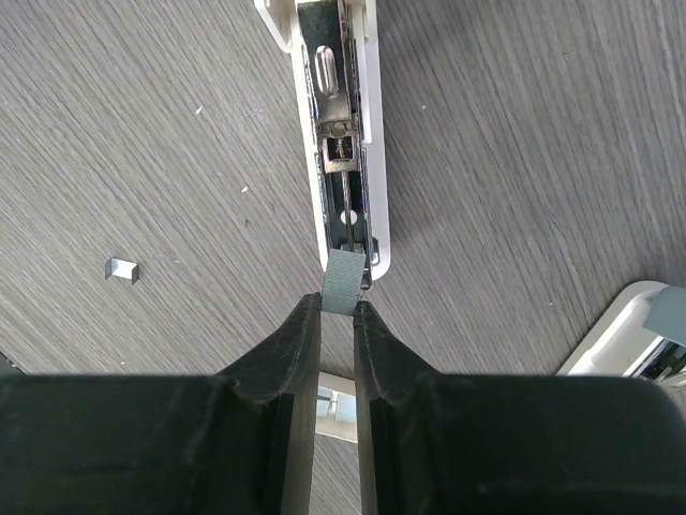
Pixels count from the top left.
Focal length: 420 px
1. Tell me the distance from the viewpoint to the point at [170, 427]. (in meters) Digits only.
0.031
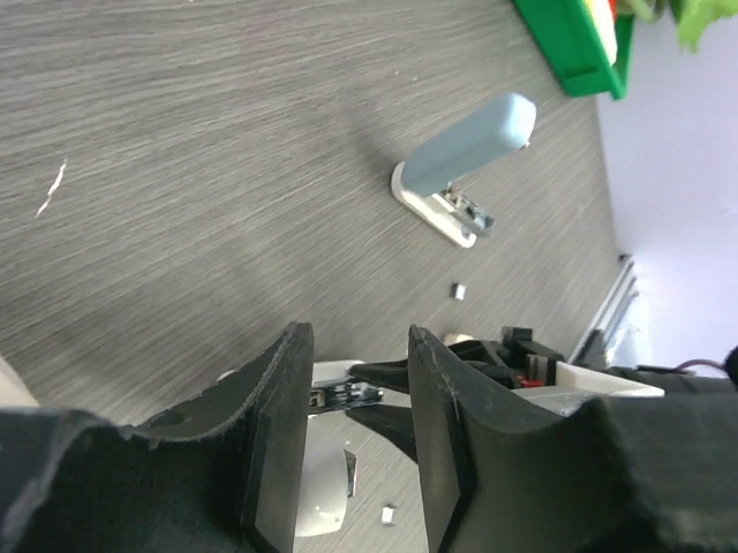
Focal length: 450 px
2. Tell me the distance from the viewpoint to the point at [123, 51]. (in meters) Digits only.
0.195
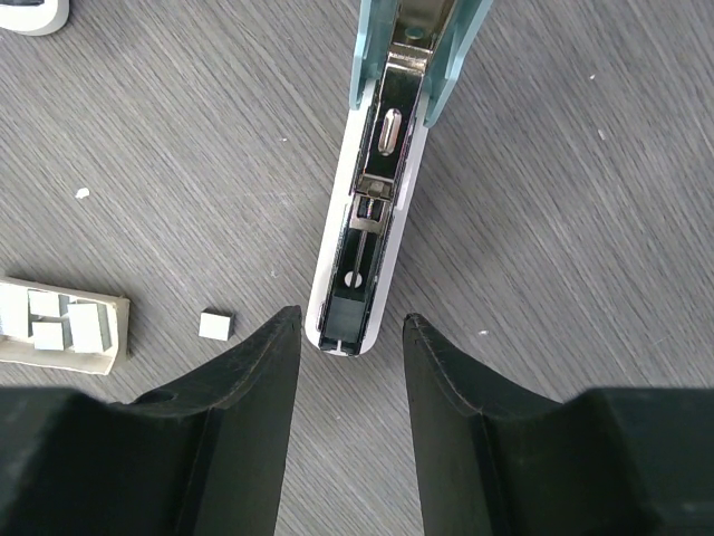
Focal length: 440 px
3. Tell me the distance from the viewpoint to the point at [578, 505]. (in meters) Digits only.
0.039
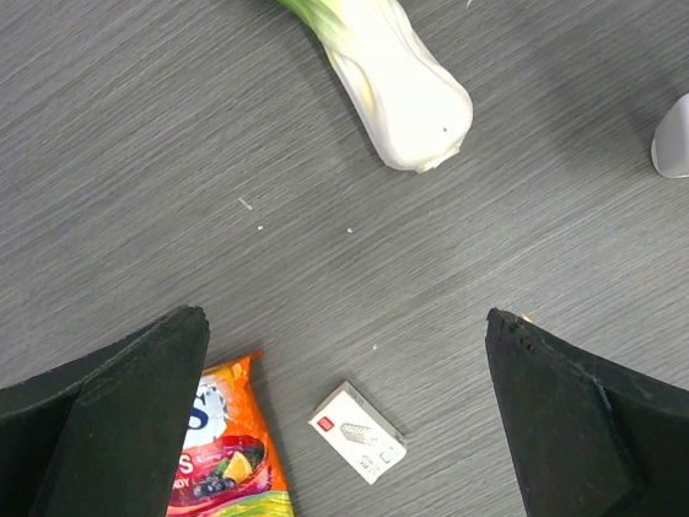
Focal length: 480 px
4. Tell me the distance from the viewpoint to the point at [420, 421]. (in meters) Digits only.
0.294
